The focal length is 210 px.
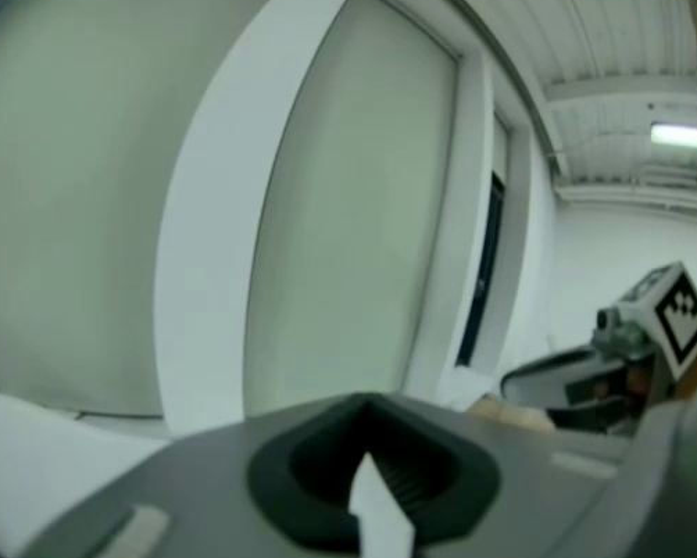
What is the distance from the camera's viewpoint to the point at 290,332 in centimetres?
68.9

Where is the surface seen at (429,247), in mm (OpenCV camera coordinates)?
(389, -154, 960)

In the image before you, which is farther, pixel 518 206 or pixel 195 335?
pixel 518 206

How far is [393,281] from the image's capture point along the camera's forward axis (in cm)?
87.7

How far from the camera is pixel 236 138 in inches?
15.25

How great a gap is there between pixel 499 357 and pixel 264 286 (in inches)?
64.60

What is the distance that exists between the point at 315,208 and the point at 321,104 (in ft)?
1.238

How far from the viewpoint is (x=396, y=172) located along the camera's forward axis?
80.4cm

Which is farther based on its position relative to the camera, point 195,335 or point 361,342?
point 361,342

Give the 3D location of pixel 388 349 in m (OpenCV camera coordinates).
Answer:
(0.181, 0.324, 0.924)

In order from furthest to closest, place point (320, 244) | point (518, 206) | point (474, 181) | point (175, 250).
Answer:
point (518, 206), point (474, 181), point (320, 244), point (175, 250)

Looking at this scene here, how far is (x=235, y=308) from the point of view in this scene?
1.454ft

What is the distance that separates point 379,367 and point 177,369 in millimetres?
783

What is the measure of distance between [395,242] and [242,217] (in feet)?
1.967

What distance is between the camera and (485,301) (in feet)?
4.758

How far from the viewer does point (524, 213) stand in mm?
1263

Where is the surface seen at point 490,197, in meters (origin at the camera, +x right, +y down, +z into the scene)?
(1.066, -0.633, 1.342)

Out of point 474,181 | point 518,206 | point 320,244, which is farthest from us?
point 518,206

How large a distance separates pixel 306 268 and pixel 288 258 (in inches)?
2.67

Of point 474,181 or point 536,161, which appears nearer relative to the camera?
point 474,181

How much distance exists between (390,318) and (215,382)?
2.287ft

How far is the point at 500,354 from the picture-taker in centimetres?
128.9

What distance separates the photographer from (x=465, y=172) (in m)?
0.868
